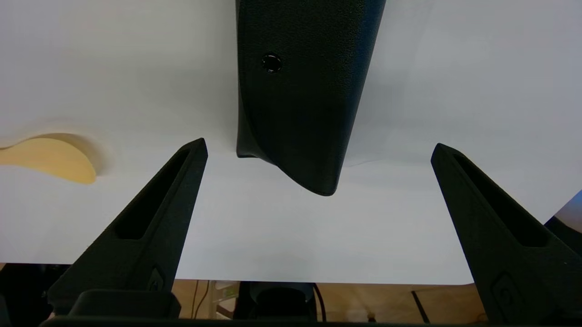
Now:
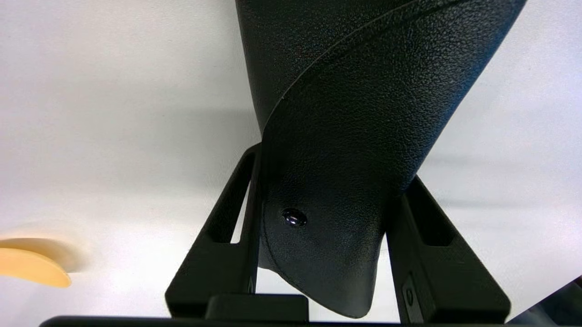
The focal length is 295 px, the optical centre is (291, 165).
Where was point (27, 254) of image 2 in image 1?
[61, 145]
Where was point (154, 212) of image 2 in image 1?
[163, 106]
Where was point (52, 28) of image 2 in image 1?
out of view
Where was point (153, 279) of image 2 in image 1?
hidden
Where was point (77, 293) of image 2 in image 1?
[100, 194]
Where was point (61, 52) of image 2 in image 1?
out of view
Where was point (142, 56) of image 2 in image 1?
out of view
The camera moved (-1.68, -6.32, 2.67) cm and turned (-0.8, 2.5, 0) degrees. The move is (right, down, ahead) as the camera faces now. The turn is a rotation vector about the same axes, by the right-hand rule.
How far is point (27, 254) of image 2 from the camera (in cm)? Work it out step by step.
Same point in image 1: (61, 145)
Lens distortion: small
Corrected for the turn = (61, 145) rotated by (0.8, -2.5, 0) degrees = (39, 140)
Parallax in y = 140 - 254 = -114 px
Pixels from centre = 140 - 165 = -25 px
Depth = (focal length * move down - pixels from centre * move ahead) / parallax = (295 * (-6.32) - (-25) * 2.67) / (-114) = (-1864.4 - (-66.75)) / (-114) = -1797.65 / (-114) = 15.8 cm
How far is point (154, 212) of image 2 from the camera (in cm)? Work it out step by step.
Same point in image 1: (163, 106)
Lens distortion: small
Corrected for the turn = (163, 106) rotated by (0.8, -2.5, 0) degrees = (147, 100)
Parallax in y = 100 - 212 = -112 px
Pixels from centre = 100 - 165 = -65 px
Depth = (focal length * move down - pixels from centre * move ahead) / parallax = (295 * (-6.32) - (-65) * 2.67) / (-112) = (-1864.4 - (-173.55)) / (-112) = -1690.85 / (-112) = 15.1 cm
